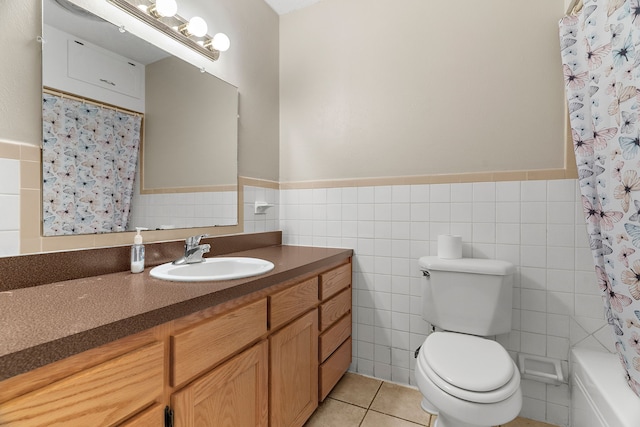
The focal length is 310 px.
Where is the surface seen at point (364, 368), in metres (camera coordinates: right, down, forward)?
(0.29, 0.99, 2.00)

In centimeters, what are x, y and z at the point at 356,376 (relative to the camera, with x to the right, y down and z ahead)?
(23, 104, 199)

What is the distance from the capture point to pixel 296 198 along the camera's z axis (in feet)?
7.30

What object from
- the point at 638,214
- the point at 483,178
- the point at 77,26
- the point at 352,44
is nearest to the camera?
the point at 638,214

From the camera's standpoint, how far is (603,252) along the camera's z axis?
1231 millimetres

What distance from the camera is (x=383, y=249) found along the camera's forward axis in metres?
1.95

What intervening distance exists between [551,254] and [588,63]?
88 centimetres

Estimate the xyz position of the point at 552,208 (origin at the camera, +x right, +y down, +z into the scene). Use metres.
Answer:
(1.17, -0.03, 1.58)

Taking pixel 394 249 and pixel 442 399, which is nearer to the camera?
pixel 442 399

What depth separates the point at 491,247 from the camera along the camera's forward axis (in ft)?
5.58

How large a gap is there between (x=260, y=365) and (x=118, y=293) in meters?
0.54

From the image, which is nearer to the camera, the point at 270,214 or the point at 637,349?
the point at 637,349

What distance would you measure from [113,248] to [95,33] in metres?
0.83

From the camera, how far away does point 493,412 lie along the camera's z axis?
106 cm

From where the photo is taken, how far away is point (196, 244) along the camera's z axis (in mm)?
1426

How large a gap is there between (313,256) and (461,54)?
1404 millimetres

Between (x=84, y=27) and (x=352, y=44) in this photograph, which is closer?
(x=84, y=27)

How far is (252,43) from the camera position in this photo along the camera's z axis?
6.64 ft

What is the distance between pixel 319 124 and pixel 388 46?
2.10ft

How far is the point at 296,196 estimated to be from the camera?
7.31 ft

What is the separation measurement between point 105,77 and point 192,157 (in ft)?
1.60

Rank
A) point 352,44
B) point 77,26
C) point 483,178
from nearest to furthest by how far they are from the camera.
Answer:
point 77,26 → point 483,178 → point 352,44

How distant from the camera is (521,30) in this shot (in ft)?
5.37
